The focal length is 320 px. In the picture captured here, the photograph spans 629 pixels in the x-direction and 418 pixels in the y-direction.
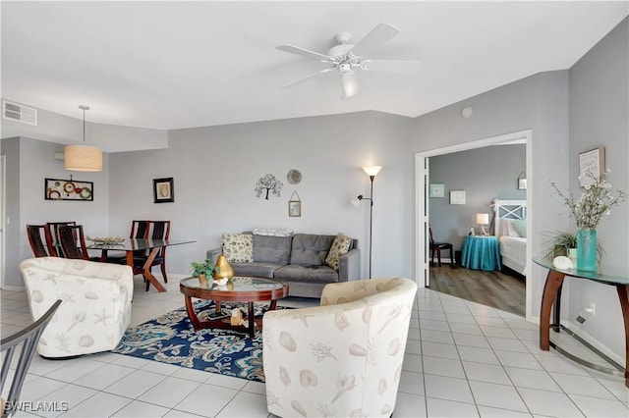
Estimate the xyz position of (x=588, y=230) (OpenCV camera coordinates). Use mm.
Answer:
(2206, 170, 2549)

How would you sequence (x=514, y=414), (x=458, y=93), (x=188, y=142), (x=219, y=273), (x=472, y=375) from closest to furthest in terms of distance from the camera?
(x=514, y=414)
(x=472, y=375)
(x=219, y=273)
(x=458, y=93)
(x=188, y=142)

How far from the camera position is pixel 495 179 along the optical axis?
22.3 ft

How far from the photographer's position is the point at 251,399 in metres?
2.04

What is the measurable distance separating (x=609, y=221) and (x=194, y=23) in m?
3.81

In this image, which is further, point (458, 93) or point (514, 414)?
point (458, 93)

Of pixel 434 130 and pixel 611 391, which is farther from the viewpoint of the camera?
pixel 434 130

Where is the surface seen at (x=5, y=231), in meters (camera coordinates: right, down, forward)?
(-4.75, 0.34, 4.86)

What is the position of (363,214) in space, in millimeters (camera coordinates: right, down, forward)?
(728, 81, 4730)

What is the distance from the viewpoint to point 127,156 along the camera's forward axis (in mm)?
6027

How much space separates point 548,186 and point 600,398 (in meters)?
2.07

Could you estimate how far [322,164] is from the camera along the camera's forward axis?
16.1 feet

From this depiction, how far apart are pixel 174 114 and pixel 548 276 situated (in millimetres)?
5085

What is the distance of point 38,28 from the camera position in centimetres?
253

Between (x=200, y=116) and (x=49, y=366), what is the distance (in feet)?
12.0

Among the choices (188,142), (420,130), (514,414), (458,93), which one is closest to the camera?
(514,414)

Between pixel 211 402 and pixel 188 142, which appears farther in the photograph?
pixel 188 142

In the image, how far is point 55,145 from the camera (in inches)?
207

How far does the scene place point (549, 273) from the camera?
8.98 feet

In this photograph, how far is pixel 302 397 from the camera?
1717 mm

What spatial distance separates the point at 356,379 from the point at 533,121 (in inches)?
132

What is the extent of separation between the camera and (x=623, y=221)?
256 cm

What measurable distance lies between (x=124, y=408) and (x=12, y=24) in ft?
9.75
